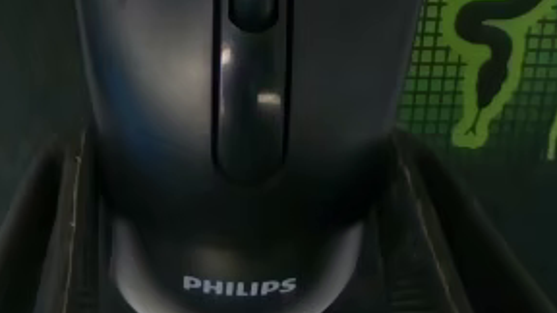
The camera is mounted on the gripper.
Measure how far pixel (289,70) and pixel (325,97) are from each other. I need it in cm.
0.8 centimeters.
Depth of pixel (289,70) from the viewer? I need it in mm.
97 millimeters.
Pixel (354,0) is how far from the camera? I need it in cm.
9.7 centimeters.
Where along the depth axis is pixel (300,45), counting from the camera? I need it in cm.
9.6 centimeters.
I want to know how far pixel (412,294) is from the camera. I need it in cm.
9.9 centimeters.
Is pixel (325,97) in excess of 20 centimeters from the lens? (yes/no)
No.
